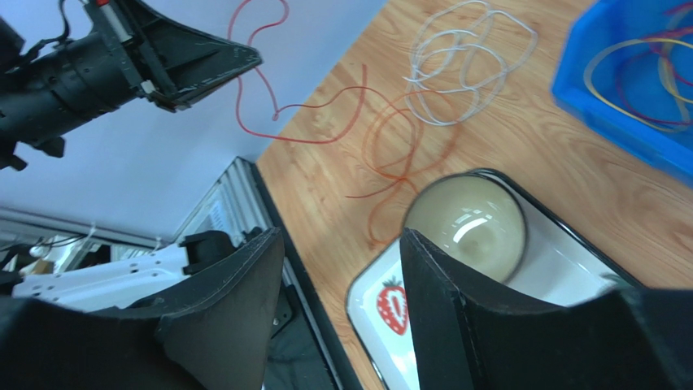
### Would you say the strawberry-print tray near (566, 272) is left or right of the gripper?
Looks like right.

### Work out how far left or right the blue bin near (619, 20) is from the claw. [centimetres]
For the blue bin: 24.2 centimeters to the right.

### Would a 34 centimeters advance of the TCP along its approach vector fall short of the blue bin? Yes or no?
no

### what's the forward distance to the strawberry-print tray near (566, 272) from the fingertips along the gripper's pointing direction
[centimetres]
I'd say 7.4 centimeters.

